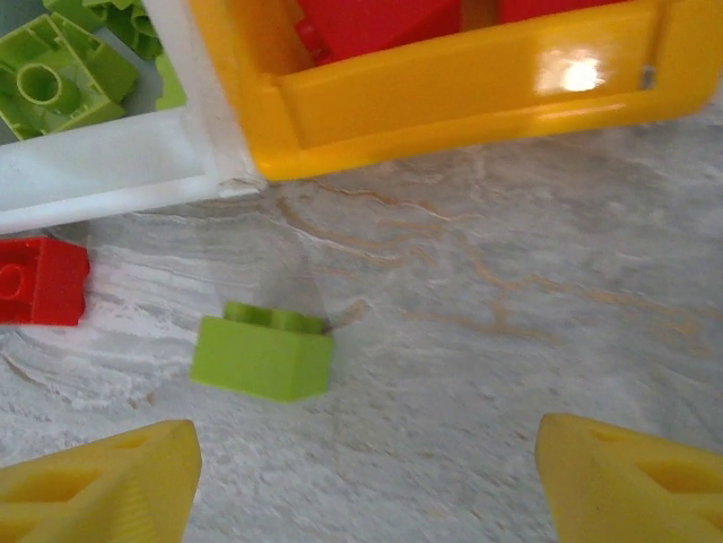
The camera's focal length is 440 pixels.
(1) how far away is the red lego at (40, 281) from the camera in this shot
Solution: about 0.155 metres
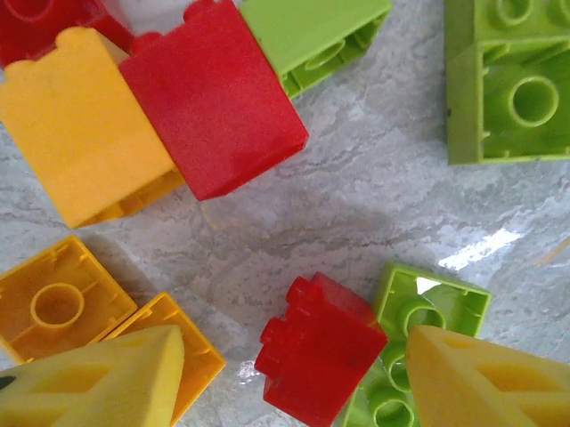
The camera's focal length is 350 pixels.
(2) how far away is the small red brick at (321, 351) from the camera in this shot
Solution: about 0.089 metres
